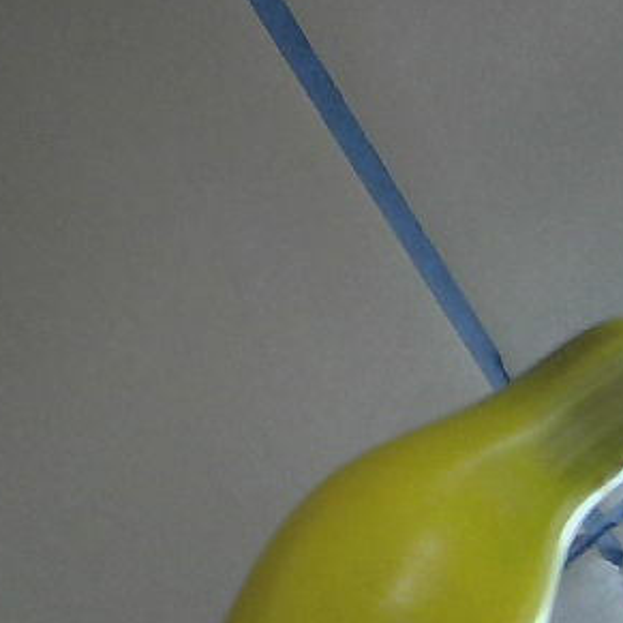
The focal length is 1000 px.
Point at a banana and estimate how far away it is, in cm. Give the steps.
Location: (386, 621)
Opposite edges: (330, 475), (549, 609)
Size in the image = √((549 − 330)² + (609 − 475)²) = 257 px
Real size ≈ 3.9 cm
Depth = focal length × real size / size in the image = 1000 × 3.9 / 257 = 15.2 cm
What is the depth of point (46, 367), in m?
0.34
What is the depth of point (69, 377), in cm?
34.6
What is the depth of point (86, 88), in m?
0.32
